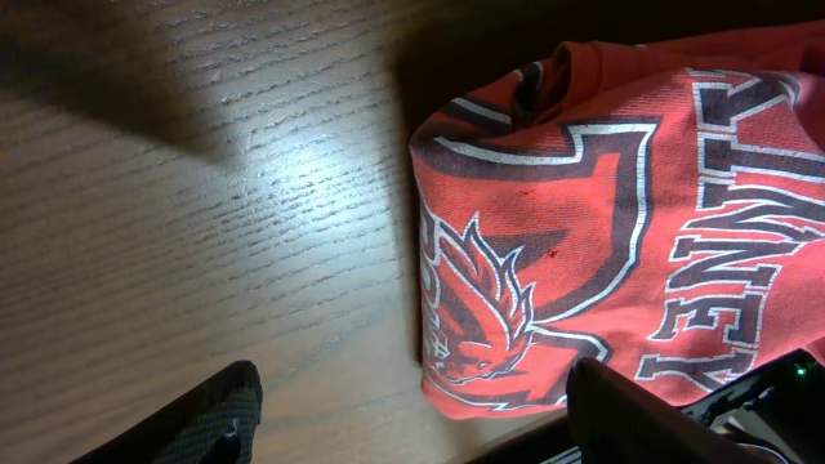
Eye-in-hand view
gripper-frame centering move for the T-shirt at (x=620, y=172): Right: 5.5 cm, then up: 3.8 cm.
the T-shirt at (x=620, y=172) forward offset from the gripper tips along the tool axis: 3.6 cm.
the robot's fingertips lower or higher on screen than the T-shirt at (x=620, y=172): Lower.
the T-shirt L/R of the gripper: Right.
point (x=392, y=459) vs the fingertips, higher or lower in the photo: Lower.
